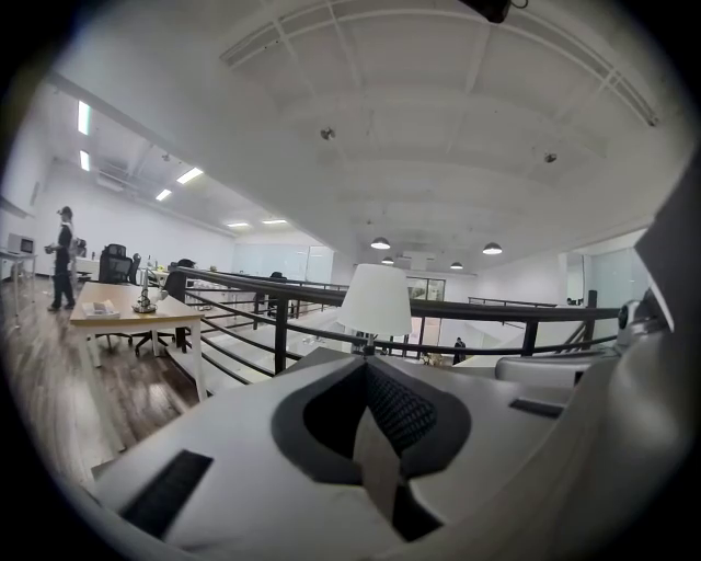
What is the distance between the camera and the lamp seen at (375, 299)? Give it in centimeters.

38.8 cm

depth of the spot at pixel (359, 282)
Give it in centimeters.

41.0 cm

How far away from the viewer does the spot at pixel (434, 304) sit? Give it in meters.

0.703 m

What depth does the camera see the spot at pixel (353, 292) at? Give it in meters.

0.409 m

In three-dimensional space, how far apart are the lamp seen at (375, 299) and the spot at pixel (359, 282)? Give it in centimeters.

5.9 cm

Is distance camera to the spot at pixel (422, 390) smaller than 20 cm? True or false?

true

